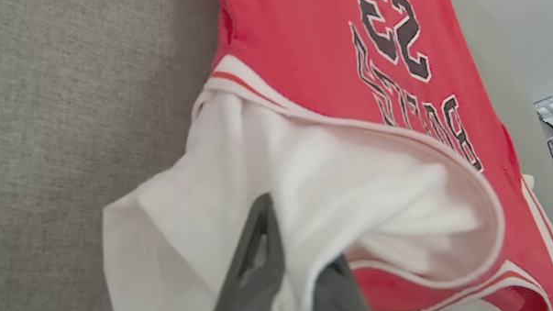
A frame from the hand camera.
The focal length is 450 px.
Q1. The point at x=140, y=20 — depth?
A1. 18.0 centimetres

Q2. The point at x=348, y=299 — depth?
A2. 7.1 centimetres

Q3. The point at x=120, y=131 — depth?
A3. 16.6 centimetres

Q4. The point at x=244, y=100 — depth?
A4. 13.2 centimetres

Q5. The point at x=20, y=91 — depth?
A5. 14.7 centimetres

